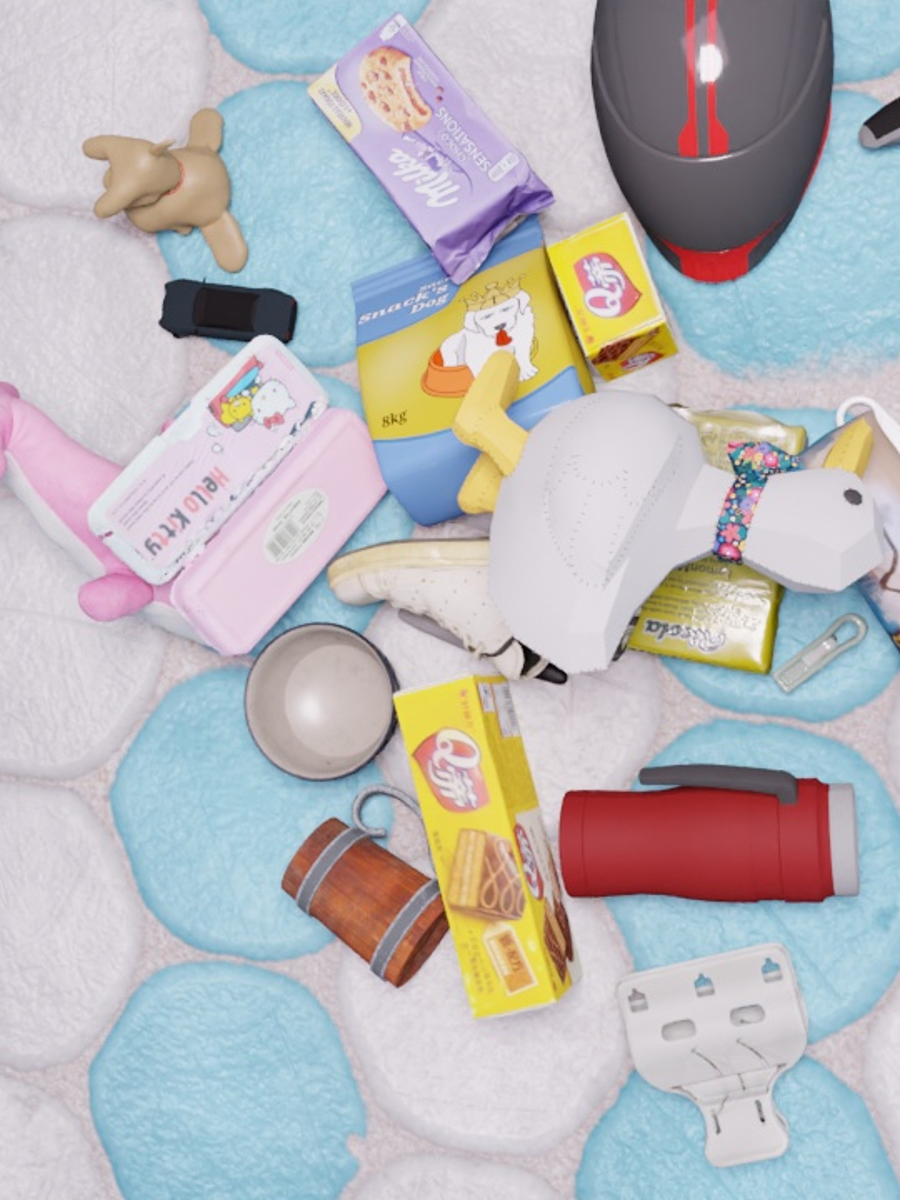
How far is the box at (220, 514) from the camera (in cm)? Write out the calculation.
Edge pixels: (355, 415), (154, 621)
Actual size: about 20.6 cm
Apparent size = sqrt((355 - 154)^2 + (621 - 415)^2) = 288 px
Focal length: about 1530 px
Depth = focal length * actual size / apparent size = 1530 * 20.6 / 288 = 109.4 cm
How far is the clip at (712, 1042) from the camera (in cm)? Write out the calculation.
Edge pixels: (699, 958), (746, 1164)
Actual size: about 14.9 cm
Apparent size = sqrt((746 - 699)^2 + (1164 - 958)^2) = 211 px
Depth = focal length * actual size / apparent size = 1530 * 14.9 / 211 = 108.0 cm
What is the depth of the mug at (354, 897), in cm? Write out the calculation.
Edge pixels: (314, 829), (441, 940)
Actual size: about 12.3 cm
Apparent size = sqrt((441 - 314)^2 + (940 - 829)^2) = 169 px
Depth = focal length * actual size / apparent size = 1530 * 12.3 / 169 = 111.4 cm
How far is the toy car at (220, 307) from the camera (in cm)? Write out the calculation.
Edge pixels: (162, 306), (296, 320)
Actual size: about 10.4 cm
Apparent size = sqrt((296 - 162)^2 + (320 - 306)^2) = 135 px
Depth = focal length * actual size / apparent size = 1530 * 10.4 / 135 = 117.9 cm
